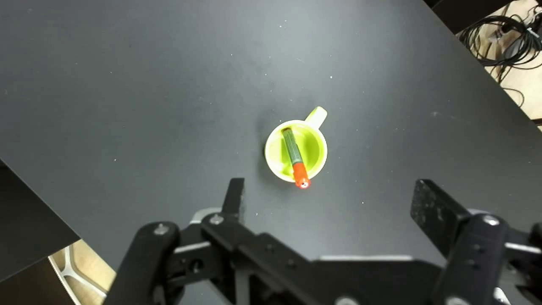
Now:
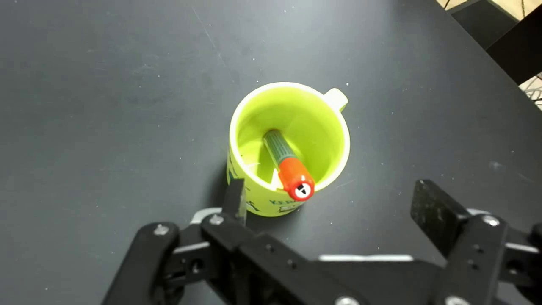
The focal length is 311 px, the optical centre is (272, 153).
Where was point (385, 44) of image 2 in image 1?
[357, 35]
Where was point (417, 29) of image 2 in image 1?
[383, 12]
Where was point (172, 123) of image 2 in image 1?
[227, 132]
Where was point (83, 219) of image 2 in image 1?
[198, 194]
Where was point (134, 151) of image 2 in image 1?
[211, 153]
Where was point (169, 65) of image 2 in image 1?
[214, 93]
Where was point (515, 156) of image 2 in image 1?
[450, 104]
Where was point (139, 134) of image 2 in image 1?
[211, 143]
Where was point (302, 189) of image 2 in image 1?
[303, 185]
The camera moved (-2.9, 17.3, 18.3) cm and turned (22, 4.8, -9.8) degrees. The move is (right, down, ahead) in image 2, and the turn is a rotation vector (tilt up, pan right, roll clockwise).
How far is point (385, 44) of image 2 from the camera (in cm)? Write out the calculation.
Match in image 1: (357, 35)
Lens distortion: small
Corrected for the turn = (357, 35) rotated by (-22, -4.8, 9.8) degrees = (333, 173)
Parallax in y = 173 − 44 = 129 px
Pixels from centre = 173 − 153 = 20 px
Depth = (focal length × move down − pixels from centre × move ahead) / parallax = (311 × 17.3 − 20 × 18.3) / 129 = (5380.3 − 366) / 129 = 5014.3 / 129 = 38.9 cm
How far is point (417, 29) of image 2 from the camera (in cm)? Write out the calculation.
Match in image 1: (383, 12)
Lens distortion: small
Corrected for the turn = (383, 12) rotated by (-22, -4.8, 9.8) degrees = (357, 158)
Parallax in y = 158 − 29 = 129 px
Pixels from centre = 158 − 153 = 5 px
Depth = (focal length × move down − pixels from centre × move ahead) / parallax = (311 × 17.3 − 5 × 18.3) / 129 = (5380.3 − 91.5) / 129 = 5288.8 / 129 = 41.0 cm
